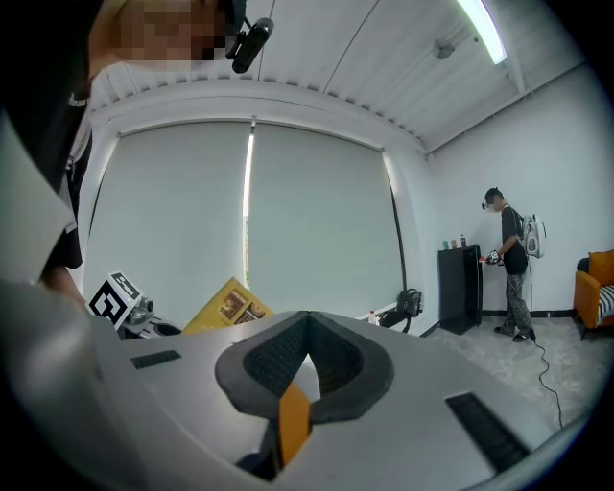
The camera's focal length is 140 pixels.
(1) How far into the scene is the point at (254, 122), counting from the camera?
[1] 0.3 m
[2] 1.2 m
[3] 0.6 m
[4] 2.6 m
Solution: 2
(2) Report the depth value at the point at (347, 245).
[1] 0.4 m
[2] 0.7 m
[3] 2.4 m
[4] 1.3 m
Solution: 4
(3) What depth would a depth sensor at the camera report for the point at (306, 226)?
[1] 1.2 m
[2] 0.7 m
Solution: 1
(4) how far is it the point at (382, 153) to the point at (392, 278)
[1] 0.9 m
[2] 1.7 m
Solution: 2
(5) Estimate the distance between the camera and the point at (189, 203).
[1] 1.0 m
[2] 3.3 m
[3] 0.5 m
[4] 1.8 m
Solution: 1
